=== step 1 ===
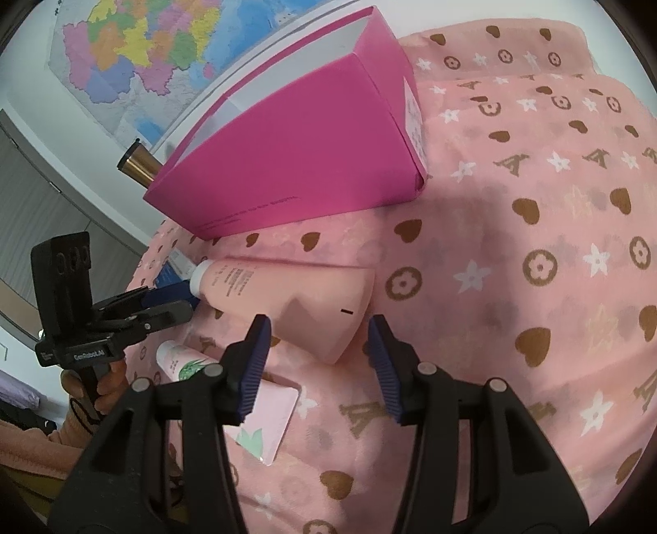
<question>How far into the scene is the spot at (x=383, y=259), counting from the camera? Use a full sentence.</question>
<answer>The spot at (x=383, y=259) appears at a camera distance of 0.150 m.</answer>
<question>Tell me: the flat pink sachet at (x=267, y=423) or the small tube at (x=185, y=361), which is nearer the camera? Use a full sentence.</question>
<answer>Measured from the camera, the closer of the flat pink sachet at (x=267, y=423) and the small tube at (x=185, y=361) is the flat pink sachet.</answer>
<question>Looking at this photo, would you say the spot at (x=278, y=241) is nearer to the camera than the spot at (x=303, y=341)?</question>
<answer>no</answer>
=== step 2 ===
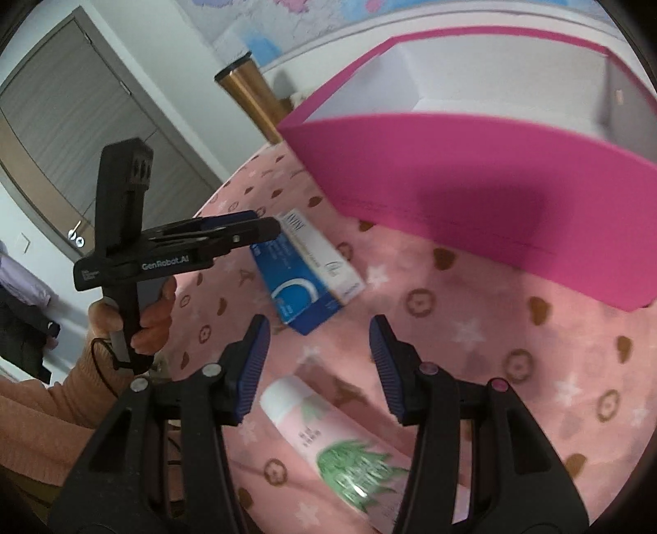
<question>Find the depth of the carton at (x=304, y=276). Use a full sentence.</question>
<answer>The carton at (x=304, y=276) sits 0.181 m from the camera.</answer>
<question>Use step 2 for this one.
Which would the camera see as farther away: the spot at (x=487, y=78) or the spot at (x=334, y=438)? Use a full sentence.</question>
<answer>In terms of distance to the camera, between the spot at (x=487, y=78) and the spot at (x=334, y=438) the larger belongs to the spot at (x=487, y=78).</answer>
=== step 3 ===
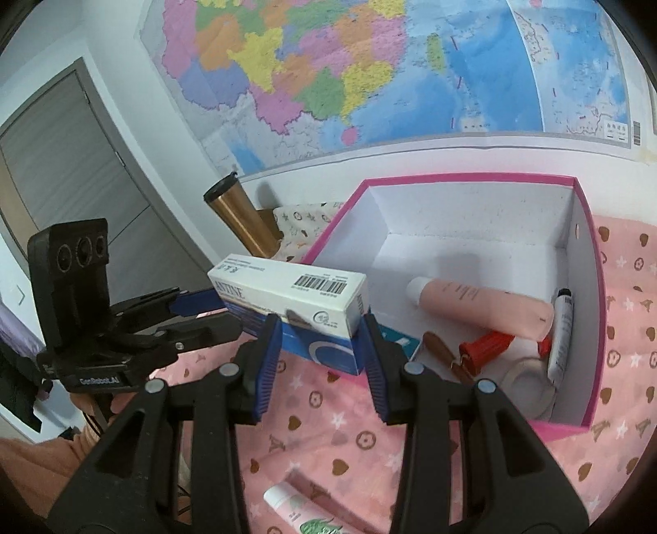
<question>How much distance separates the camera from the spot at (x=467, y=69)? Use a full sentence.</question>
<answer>In this image, the depth of the spot at (x=467, y=69) is roughly 0.176 m.</answer>
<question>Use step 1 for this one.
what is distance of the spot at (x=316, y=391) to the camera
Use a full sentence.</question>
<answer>Seen from the camera, the spot at (x=316, y=391) lies at a depth of 0.126 m.</answer>
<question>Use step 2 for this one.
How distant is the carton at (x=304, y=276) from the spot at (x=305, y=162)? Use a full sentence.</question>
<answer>The distance from the spot at (x=305, y=162) to the carton at (x=304, y=276) is 0.090 m.</answer>
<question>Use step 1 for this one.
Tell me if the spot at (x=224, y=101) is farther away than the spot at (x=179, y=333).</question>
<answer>yes</answer>
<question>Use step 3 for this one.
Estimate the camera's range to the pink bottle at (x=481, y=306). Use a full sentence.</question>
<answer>The camera sees the pink bottle at (x=481, y=306) at a depth of 0.201 m.</answer>
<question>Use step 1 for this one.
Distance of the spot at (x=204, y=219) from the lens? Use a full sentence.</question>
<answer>From where the picture was taken, the spot at (x=204, y=219) is about 0.261 m away.</answer>
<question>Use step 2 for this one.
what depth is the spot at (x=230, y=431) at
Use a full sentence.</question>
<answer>The spot at (x=230, y=431) is at a depth of 0.155 m.</answer>
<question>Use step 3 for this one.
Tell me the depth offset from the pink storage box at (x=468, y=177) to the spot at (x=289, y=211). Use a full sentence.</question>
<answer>With the pink storage box at (x=468, y=177) set to zero depth, the spot at (x=289, y=211) sits at 0.305 m.</answer>
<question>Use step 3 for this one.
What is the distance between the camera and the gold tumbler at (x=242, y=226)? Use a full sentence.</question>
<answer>Seen from the camera, the gold tumbler at (x=242, y=226) lies at a depth of 0.504 m.</answer>
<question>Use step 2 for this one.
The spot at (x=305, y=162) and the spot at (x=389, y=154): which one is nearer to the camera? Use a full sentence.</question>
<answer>Between the spot at (x=305, y=162) and the spot at (x=389, y=154), the lens is nearest to the spot at (x=389, y=154).</answer>
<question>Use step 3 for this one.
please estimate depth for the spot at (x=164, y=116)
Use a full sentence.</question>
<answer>The scene depth at the spot at (x=164, y=116) is 0.644 m.</answer>
